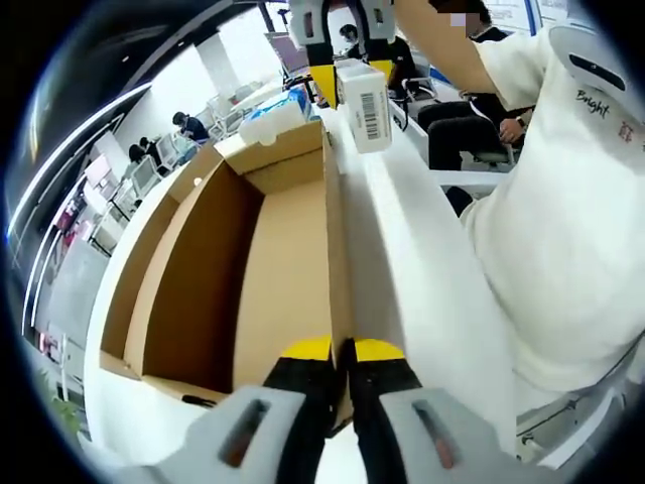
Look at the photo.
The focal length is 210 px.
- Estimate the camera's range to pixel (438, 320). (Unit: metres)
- 0.153 meters
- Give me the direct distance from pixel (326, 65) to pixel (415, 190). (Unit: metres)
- 0.179 meters
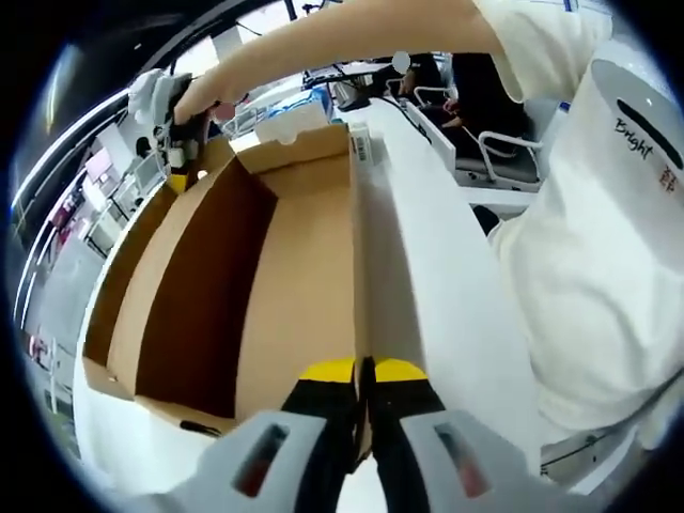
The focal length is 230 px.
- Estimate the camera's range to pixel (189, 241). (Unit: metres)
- 0.160 meters
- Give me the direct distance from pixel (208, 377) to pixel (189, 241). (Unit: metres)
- 0.124 meters
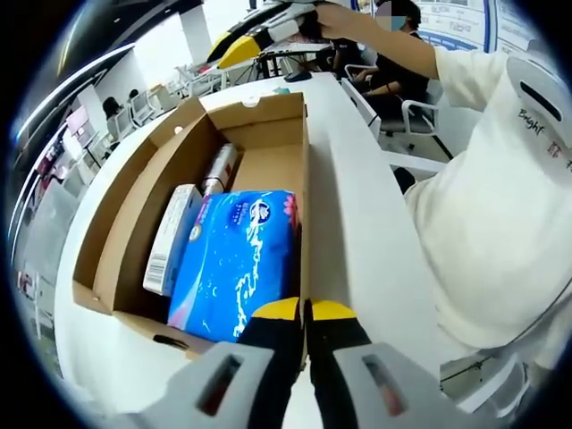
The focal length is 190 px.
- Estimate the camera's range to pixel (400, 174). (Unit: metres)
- 0.339 meters
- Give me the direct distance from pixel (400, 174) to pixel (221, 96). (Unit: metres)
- 0.656 meters
